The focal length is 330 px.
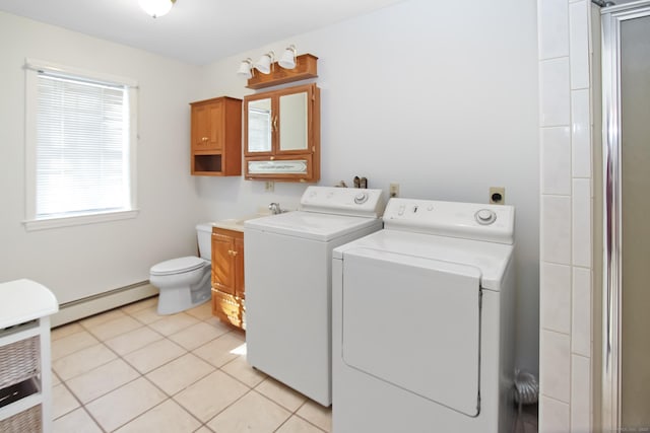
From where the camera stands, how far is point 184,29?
2602 millimetres

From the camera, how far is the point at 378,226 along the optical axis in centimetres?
213

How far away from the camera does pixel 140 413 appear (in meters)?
1.75

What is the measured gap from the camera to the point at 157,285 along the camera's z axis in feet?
9.44

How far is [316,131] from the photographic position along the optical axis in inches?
101

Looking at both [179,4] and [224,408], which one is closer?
[224,408]

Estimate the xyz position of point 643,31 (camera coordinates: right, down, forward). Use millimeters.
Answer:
(888, -516, 919)

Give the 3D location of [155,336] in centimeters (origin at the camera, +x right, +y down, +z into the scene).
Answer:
(-131, 93, 256)

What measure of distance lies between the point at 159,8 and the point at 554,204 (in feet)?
7.43

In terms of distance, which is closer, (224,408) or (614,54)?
(614,54)

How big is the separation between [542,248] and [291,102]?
2089 mm

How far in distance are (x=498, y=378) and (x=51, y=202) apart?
3.27 meters

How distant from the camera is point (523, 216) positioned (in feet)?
5.97

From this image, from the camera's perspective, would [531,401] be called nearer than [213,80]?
Yes

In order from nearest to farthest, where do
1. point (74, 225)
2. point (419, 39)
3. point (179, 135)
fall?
point (419, 39) → point (74, 225) → point (179, 135)

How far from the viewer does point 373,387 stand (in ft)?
4.71

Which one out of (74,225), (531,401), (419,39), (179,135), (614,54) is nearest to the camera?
(614,54)

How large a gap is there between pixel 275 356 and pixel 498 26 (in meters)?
2.27

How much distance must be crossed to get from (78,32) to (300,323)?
2930mm

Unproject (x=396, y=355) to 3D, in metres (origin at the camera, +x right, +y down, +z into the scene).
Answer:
(0.29, 0.57, 1.35)

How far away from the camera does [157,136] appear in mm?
3254

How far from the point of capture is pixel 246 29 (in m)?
2.60

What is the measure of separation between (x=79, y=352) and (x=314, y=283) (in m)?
1.89
